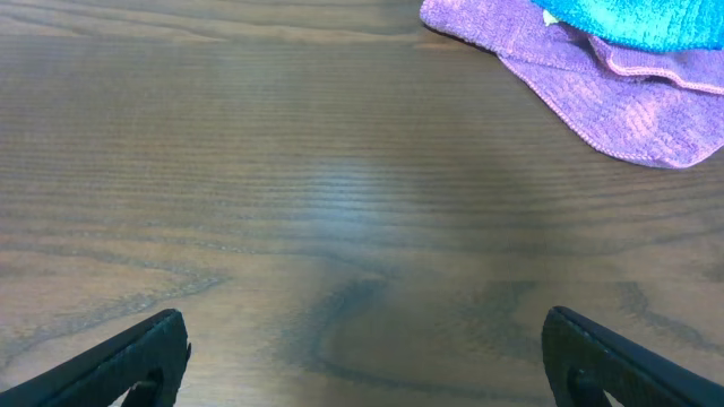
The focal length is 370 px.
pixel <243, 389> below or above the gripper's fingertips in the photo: below
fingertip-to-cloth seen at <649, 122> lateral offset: right by 19.2 centimeters
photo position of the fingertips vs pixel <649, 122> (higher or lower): lower
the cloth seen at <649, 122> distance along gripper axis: 17.1 centimeters
